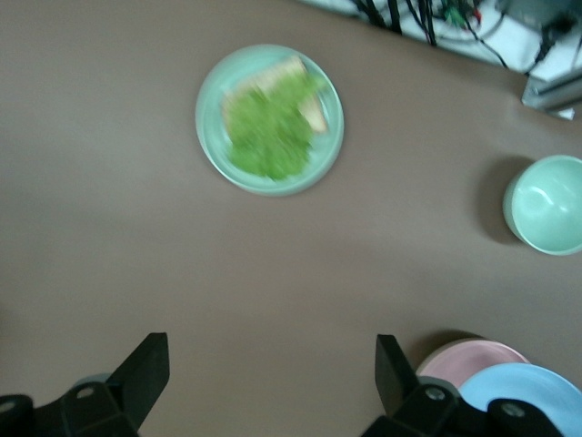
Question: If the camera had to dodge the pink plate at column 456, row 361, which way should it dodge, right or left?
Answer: left

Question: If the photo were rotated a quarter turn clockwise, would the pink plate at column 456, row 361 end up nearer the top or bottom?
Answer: bottom

